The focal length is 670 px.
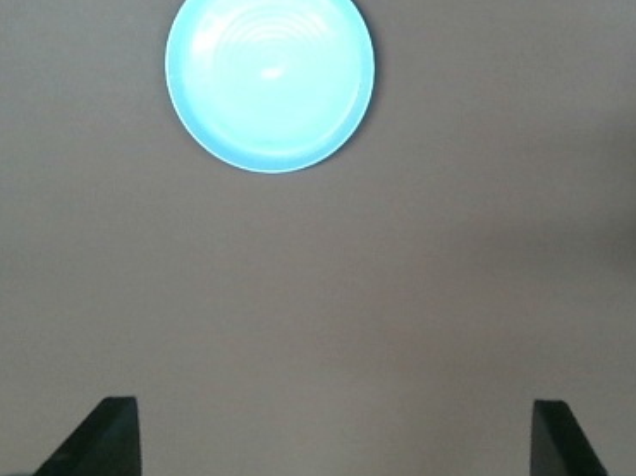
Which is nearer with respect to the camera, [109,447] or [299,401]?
[109,447]

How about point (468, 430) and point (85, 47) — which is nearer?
point (85, 47)

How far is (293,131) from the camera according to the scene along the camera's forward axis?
60.0 cm

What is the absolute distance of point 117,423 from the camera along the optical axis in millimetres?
146

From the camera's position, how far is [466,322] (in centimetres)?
63.3

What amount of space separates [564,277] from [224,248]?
32.1 cm

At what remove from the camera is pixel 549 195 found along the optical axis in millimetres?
592

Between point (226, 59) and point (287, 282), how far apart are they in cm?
21.5

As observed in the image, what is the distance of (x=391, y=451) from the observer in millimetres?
676

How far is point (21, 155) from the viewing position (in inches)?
25.46

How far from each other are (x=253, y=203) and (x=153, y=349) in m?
0.181

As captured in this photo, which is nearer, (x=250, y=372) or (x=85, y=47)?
(x=85, y=47)

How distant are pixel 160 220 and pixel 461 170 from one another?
0.286 m

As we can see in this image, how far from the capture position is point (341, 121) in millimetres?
587

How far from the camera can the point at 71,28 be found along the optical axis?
61.0cm

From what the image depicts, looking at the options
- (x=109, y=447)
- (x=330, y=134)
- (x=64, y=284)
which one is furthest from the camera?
(x=64, y=284)

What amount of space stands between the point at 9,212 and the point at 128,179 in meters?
0.123

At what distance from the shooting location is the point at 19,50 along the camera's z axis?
24.47 inches

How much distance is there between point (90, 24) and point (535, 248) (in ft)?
1.493

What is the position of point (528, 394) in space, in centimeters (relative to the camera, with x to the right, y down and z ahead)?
(20.5, 15.2, 64.3)

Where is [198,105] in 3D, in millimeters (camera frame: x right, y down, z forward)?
(-106, -119, 602)

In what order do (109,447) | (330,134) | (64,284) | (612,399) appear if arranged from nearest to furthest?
(109,447), (330,134), (612,399), (64,284)

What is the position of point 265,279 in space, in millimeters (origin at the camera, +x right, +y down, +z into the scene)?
(-48, 38, 647)
